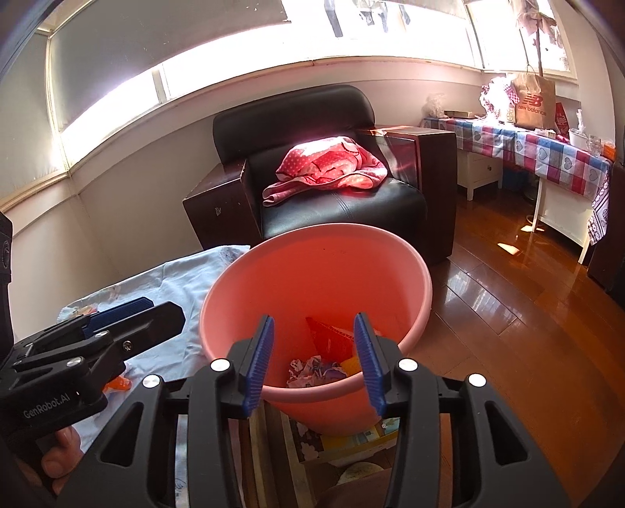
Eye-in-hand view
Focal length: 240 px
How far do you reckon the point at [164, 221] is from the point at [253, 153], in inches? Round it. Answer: Looks like 28 inches.
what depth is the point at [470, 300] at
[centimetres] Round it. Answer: Somewhere near 73 centimetres.
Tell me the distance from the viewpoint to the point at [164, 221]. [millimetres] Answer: It's roughly 1236 millimetres from the lens.
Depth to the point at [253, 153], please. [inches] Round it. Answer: 40 inches, roughly.
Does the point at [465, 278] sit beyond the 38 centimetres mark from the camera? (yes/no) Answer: Yes
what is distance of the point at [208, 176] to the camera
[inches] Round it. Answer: 33 inches.
